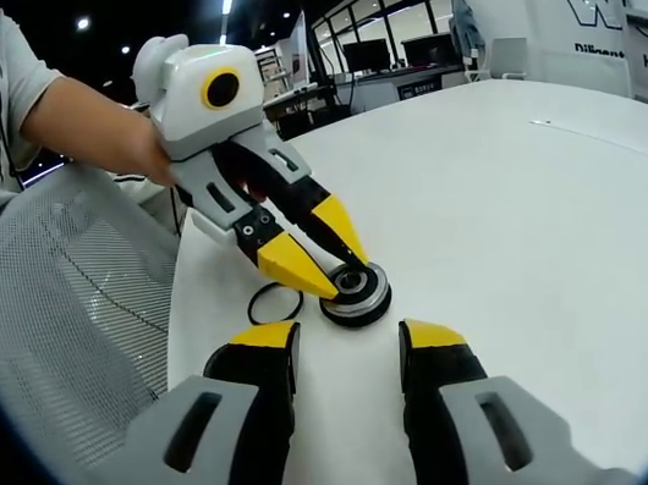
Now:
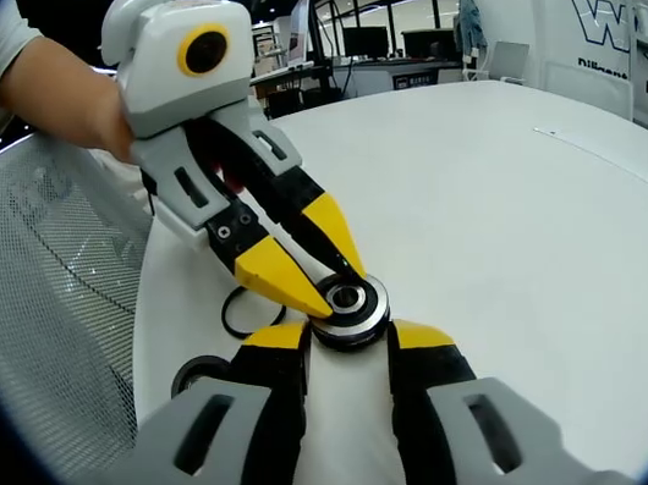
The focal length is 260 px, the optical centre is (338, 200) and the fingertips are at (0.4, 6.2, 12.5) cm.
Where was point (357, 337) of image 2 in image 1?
[362, 316]
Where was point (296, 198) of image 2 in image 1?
[306, 200]
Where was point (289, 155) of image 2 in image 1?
[300, 167]
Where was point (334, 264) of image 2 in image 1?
[340, 254]
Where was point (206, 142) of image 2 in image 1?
[230, 161]
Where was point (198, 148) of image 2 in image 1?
[224, 166]
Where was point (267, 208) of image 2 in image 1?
[284, 211]
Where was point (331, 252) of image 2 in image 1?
[337, 243]
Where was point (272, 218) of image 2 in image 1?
[289, 219]
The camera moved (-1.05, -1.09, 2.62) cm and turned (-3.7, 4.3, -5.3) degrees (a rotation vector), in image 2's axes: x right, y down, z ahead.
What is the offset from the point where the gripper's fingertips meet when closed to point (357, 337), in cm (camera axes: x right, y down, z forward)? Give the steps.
In image 1: (362, 316)
Lens distortion: too large to triangulate
Estimated depth ≈ 10.9 cm
Right of the camera ≈ 0.9 cm
Down from the camera ≈ 6.4 cm
Offset = (right, down, depth) − fingertips = (0.9, 6.4, 10.9) − (0.4, 6.2, 12.5) = (0.5, 0.2, -1.6) cm
Between the fingers? yes
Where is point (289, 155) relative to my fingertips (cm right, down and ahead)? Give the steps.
In image 1: (300, 167)
Lens distortion: small
Corrected for the turn = (300, 167) rotated by (3.7, -4.3, 5.3) degrees = (283, 145)
Shift in y = 145 − 155 = -10 px
Pixels from centre = 145 − 200 = -55 px
Depth = (focal length × move down − pixels from centre × move ahead) ÷ shift = (260 × (-1.09) − (-55) × 2.62) ÷ (-10) = (-283.4 − (-144.1)) ÷ (-10) = -139.3 ÷ (-10) = 13.9 cm
Right of the camera = (x − centre x) × depth ÷ focal length = (289 − 338) × 13.9 ÷ 260 = -2.6 cm
Down from the camera = (y − centre y) × depth ÷ focal length = (155 − 200) × 13.9 ÷ 260 = -2.4 cm
Offset = (right, down, depth) − fingertips = (-2.6, -2.4, 13.9) − (0.4, 6.2, 12.5) = (-3.0, -8.6, 1.4) cm
Between the fingers? no
